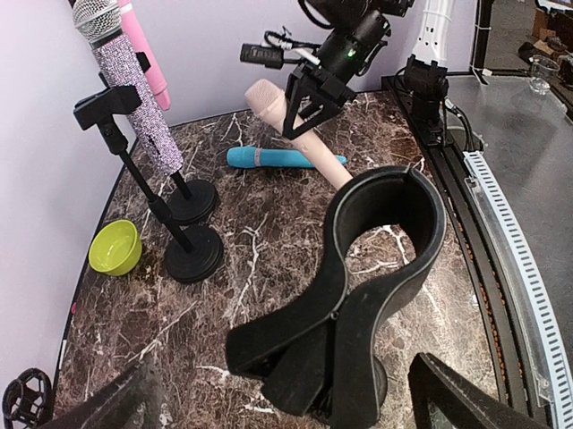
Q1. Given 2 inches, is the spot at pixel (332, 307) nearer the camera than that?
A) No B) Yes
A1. A

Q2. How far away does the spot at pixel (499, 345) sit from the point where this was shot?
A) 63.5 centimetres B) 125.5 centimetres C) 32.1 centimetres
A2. C

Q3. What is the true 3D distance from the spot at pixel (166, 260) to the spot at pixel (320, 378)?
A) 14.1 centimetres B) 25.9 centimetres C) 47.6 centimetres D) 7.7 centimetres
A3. C

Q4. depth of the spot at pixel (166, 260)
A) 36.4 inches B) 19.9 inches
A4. B

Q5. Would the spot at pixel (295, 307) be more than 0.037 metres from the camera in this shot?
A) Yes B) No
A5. A

